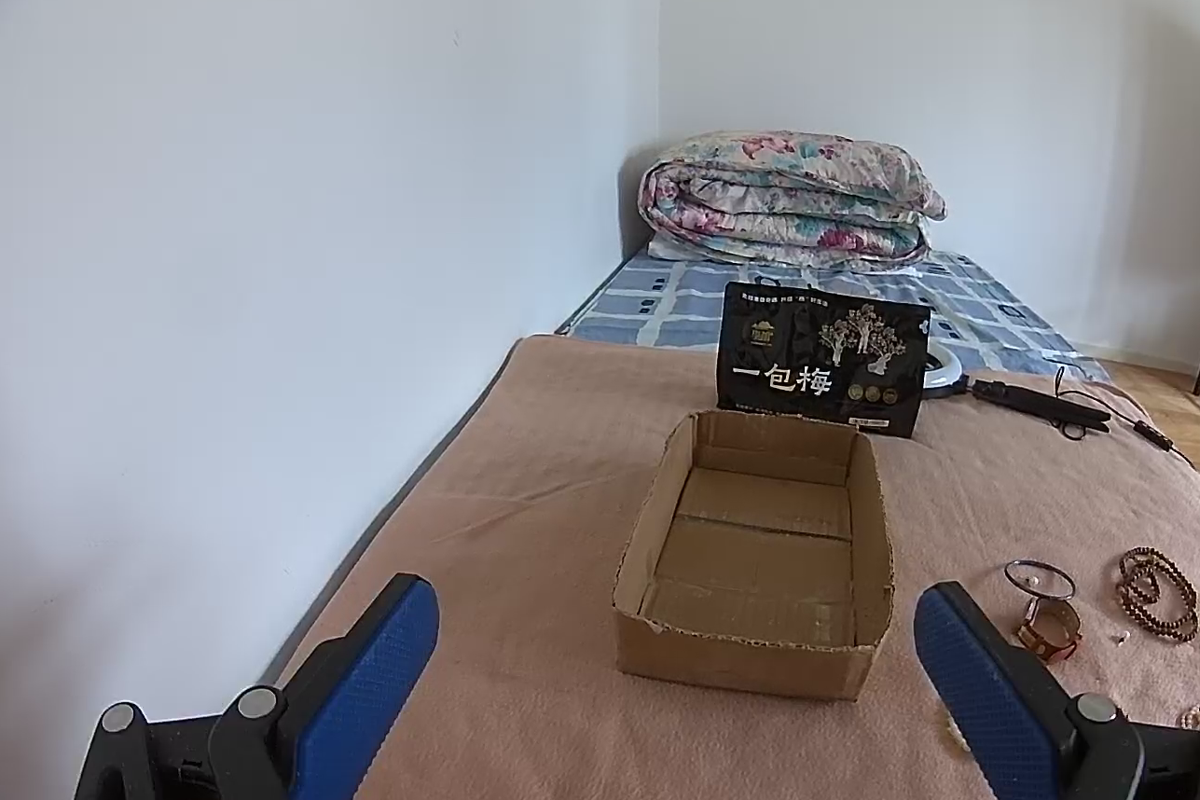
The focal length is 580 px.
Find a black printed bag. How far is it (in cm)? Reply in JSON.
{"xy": [817, 353], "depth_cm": 63.0}
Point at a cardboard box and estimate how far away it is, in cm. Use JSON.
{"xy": [754, 577], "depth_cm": 43.6}
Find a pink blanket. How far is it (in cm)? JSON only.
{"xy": [542, 795], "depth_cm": 27.8}
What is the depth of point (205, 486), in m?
0.291
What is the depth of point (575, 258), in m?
1.033
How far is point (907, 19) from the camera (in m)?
1.376
